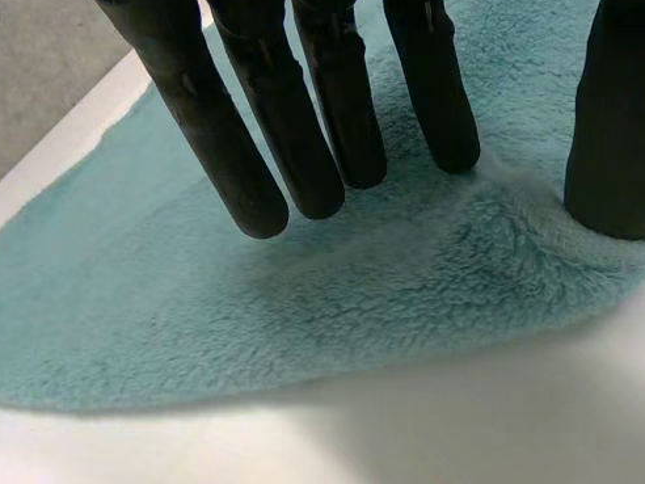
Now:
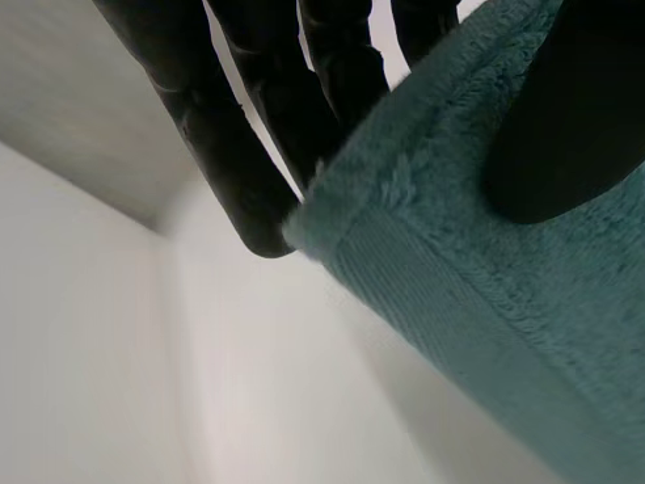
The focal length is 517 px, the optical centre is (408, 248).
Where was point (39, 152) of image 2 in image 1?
out of view
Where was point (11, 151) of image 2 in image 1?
out of view
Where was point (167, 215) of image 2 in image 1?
out of view
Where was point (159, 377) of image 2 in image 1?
out of view
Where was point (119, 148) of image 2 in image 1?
out of view
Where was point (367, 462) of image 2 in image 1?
out of view
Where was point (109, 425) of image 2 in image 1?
out of view
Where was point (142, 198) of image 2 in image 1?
out of view
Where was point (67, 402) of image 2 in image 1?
out of view
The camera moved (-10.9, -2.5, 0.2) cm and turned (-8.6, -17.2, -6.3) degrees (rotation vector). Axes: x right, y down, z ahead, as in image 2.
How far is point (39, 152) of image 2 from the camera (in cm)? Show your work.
Match in image 1: out of view, so can't triangulate
Depth ≈ 54.4 cm
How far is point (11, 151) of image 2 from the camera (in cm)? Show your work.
Match in image 1: out of view, so can't triangulate
Depth ≈ 50.2 cm
